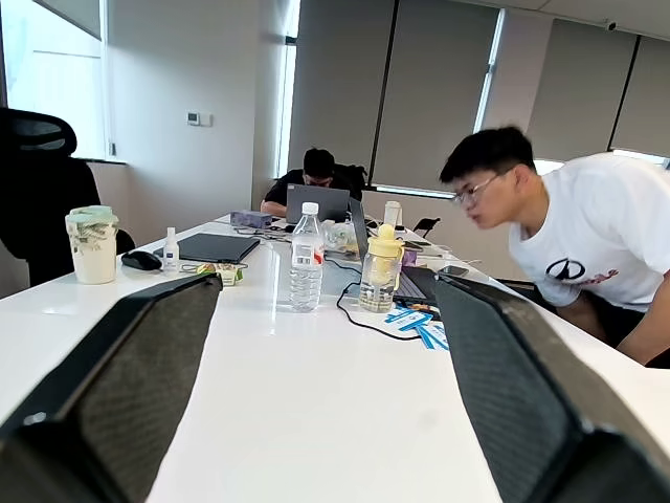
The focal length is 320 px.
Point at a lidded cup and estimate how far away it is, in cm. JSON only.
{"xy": [93, 242], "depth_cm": 65.5}
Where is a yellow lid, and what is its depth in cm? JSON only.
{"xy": [385, 247], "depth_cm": 68.2}
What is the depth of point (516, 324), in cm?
6.4
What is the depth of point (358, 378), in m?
0.461
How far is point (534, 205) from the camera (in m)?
0.864
